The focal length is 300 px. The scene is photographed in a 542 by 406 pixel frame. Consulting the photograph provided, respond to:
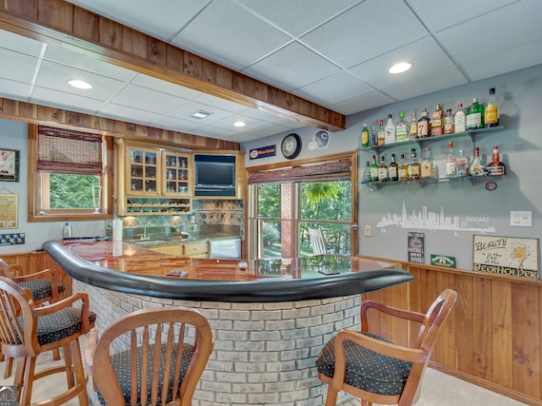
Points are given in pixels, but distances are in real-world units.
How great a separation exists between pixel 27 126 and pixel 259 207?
10.7 ft

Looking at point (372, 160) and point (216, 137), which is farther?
point (216, 137)

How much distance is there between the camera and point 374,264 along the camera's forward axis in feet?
7.03

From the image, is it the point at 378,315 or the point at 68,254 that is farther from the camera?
the point at 378,315

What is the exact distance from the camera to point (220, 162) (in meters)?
4.92

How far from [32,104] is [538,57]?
4.58 meters

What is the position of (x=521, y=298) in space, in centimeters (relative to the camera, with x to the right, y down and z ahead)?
(198, 75, 241)

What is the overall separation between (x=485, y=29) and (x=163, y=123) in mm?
3379

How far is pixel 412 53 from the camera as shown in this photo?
7.01 ft

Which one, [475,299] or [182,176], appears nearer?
[475,299]

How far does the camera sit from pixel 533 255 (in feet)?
7.70

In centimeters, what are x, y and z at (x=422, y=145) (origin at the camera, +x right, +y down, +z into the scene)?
(146, -55, 292)

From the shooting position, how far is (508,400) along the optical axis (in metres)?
2.37

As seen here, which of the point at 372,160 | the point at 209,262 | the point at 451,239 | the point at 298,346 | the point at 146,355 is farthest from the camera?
the point at 372,160

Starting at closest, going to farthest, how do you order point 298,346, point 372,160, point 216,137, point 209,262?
point 298,346 → point 209,262 → point 372,160 → point 216,137

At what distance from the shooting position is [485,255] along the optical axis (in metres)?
2.57

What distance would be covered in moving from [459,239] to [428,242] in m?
0.26

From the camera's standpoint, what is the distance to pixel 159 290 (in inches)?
64.9

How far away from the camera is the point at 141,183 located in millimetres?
4218

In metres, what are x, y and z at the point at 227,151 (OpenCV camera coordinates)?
(-0.74, -0.86, 4.90)

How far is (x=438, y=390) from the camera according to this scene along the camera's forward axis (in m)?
2.46

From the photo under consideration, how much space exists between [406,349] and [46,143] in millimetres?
4244

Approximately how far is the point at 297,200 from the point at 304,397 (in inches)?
108
